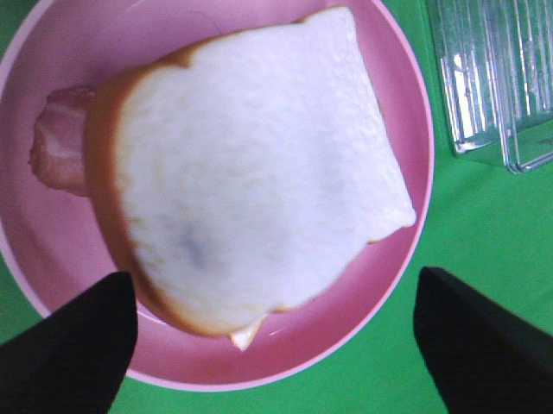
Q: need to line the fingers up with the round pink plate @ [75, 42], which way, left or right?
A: Left.
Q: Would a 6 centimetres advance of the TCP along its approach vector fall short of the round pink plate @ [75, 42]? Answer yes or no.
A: Yes.
